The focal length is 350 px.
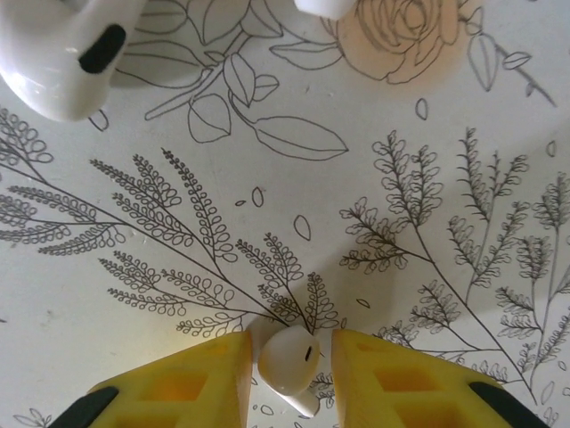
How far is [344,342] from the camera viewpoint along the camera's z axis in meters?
0.080

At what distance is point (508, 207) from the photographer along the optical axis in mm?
90

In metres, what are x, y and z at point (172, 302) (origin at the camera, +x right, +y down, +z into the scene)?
(-0.028, 0.021, 0.083)

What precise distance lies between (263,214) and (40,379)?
0.229 feet

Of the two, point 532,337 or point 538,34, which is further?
point 532,337

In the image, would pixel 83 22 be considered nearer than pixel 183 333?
Yes

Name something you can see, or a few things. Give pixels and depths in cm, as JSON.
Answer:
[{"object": "earbud", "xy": [287, 356], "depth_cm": 8.5}]

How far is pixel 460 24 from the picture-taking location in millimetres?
70

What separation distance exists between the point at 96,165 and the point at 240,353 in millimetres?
50

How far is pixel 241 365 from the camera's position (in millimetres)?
77

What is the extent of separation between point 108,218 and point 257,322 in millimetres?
44

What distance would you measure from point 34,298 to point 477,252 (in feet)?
0.361

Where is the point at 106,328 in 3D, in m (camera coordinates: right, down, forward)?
(-0.044, 0.028, 0.083)

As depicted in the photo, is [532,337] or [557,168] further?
[532,337]

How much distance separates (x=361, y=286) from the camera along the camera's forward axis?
0.091 m

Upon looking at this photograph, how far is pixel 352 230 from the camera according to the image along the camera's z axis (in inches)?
3.32

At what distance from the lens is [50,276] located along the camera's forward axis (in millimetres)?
75

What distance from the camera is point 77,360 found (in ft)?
0.279
